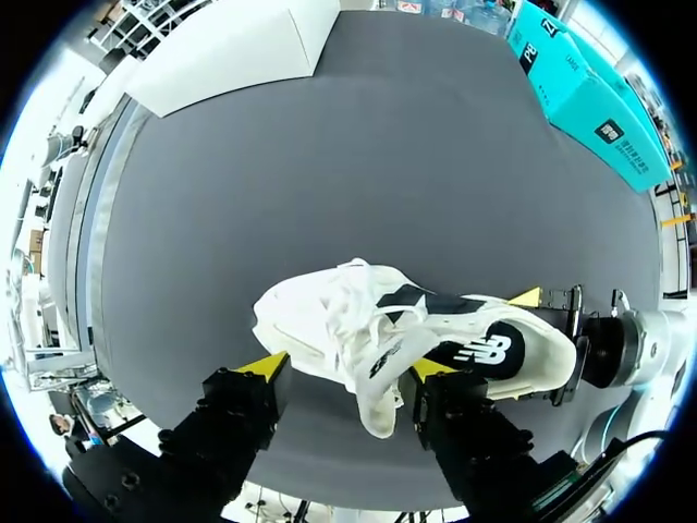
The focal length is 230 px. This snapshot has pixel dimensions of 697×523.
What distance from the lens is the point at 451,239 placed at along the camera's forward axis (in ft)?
0.749

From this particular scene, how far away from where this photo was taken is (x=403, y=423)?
0.727ft

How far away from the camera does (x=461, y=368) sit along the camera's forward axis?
18.1 cm

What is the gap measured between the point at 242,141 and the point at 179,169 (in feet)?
0.431

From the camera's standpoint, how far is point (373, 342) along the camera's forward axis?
0.506ft

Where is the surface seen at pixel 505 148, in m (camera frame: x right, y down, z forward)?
(0.212, -0.157, 0.222)

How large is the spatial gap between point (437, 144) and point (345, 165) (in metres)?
0.115

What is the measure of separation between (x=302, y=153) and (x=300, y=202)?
0.216ft

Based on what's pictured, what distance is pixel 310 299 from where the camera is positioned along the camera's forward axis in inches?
7.10

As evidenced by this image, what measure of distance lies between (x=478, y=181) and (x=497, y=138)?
0.084 meters

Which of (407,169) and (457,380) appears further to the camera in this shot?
(407,169)

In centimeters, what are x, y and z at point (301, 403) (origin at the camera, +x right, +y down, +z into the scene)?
(-5.5, 16.4, 23.8)

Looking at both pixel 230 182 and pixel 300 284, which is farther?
pixel 230 182

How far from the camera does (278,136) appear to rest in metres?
0.259

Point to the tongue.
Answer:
(377,365)

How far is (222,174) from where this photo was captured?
0.267 metres

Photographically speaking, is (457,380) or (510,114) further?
(510,114)

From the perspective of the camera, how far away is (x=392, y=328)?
0.158 m
